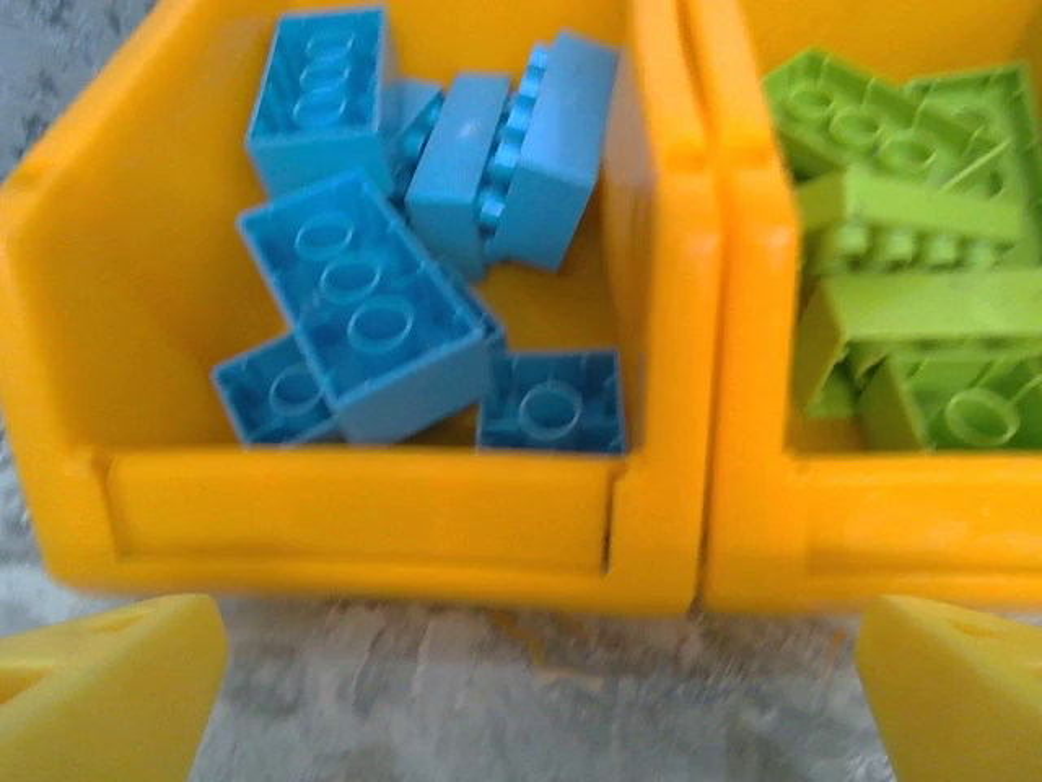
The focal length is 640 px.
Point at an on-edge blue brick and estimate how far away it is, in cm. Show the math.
Location: (388, 338)
Opposite edges: (297, 340), (439, 267)
Size in pixels = sqrt((439 - 297)^2 + (340 - 267)^2) = 160 px
Real size ≈ 3.1 cm
Depth = focal length * real size / size in pixels = 640 * 3.1 / 160 = 12.4 cm
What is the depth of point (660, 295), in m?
0.092
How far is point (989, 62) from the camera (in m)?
0.184
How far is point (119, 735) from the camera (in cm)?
7.2
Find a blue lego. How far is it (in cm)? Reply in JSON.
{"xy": [544, 166], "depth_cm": 15.4}
